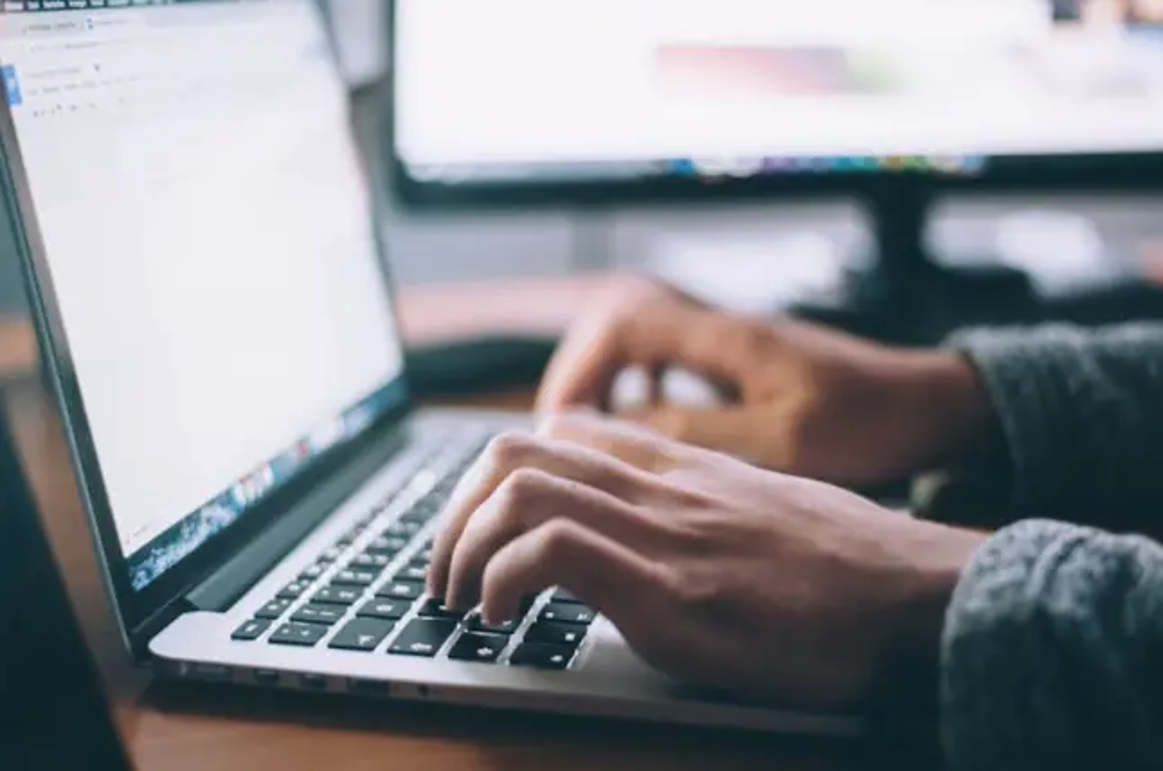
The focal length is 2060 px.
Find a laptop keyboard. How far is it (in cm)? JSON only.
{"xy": [398, 600], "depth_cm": 68.2}
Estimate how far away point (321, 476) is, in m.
0.810
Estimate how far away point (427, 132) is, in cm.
102.3
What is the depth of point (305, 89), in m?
0.886
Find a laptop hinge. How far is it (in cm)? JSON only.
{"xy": [294, 526], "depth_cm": 75.8}
